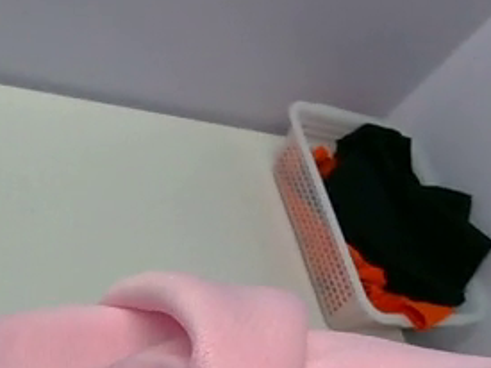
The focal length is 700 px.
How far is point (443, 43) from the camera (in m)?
1.027
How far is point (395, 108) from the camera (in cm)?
114.6
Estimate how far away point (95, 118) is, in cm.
88.5
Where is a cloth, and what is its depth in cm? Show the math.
Location: (407, 227)
Edge pixels: (335, 154), (468, 279)
Size in pixels = sqrt((468 - 335)^2 + (279 - 154)^2) = 183 px
Physical size: about 26.4 cm
Depth = focal length * physical size / size in pixels = 700 * 26.4 / 183 = 101.0 cm
